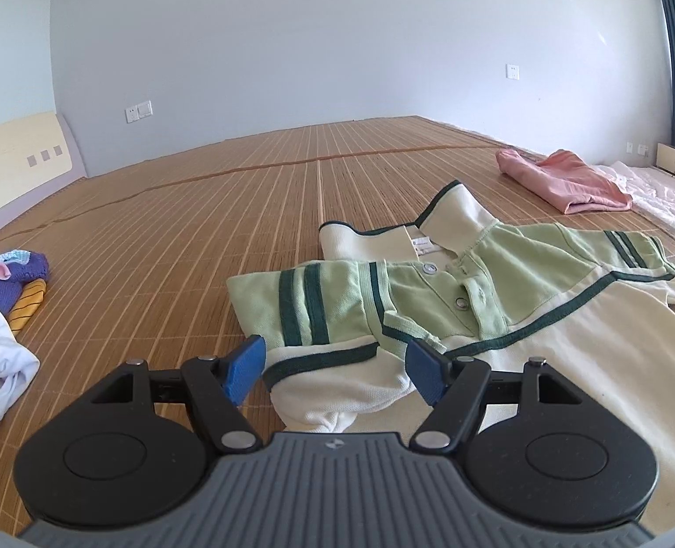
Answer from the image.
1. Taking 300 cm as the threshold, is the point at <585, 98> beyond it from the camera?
No.
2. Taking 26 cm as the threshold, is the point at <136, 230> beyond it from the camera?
Yes.
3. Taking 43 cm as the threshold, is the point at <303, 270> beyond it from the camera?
No.
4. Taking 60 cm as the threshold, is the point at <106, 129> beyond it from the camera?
Yes.
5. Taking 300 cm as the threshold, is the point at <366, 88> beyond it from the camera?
No.
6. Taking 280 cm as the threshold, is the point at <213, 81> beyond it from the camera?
No.
